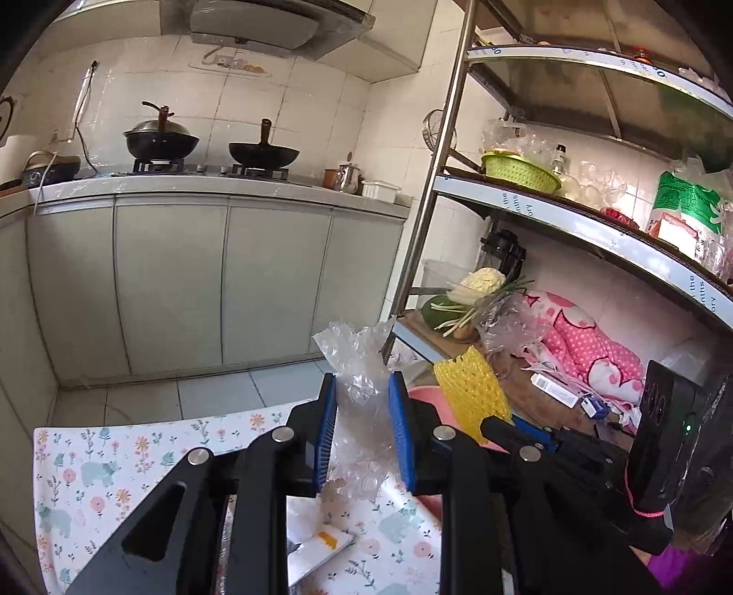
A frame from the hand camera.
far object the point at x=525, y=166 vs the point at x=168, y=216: The point at x=168, y=216
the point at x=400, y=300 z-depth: 75.0 cm
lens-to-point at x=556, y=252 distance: 72.8 cm
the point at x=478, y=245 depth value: 96.9 cm
